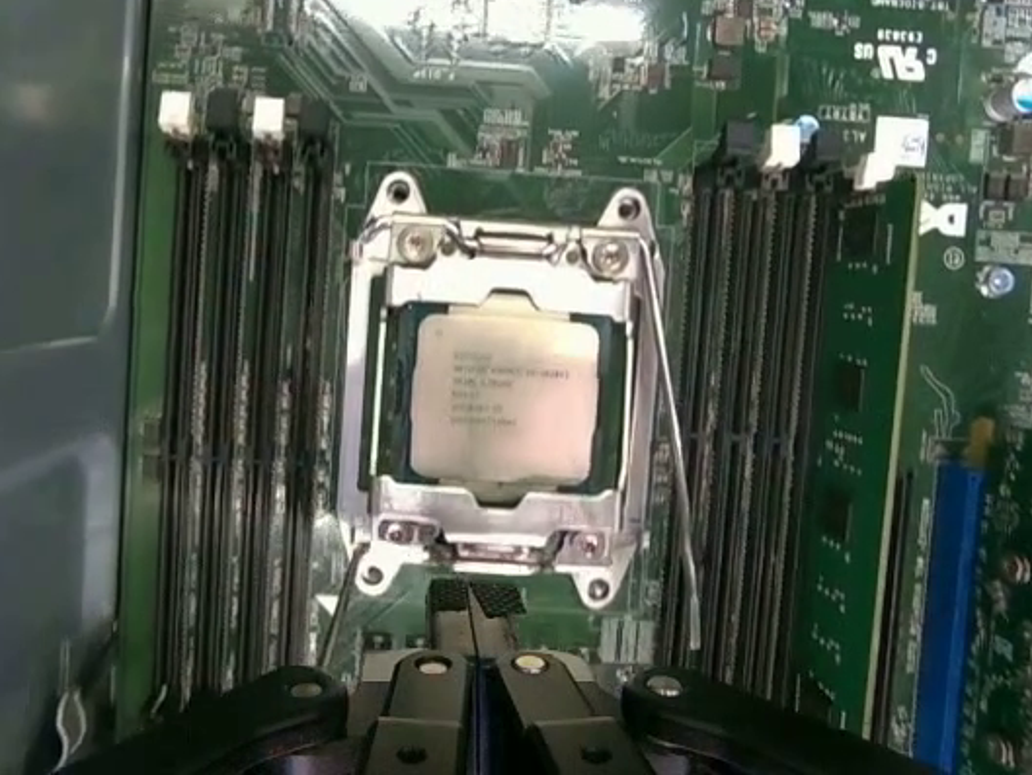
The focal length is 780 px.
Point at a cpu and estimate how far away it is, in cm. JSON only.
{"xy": [508, 401], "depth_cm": 18.5}
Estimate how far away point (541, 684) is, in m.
0.104
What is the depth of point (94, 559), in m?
0.189
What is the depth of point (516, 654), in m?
0.114
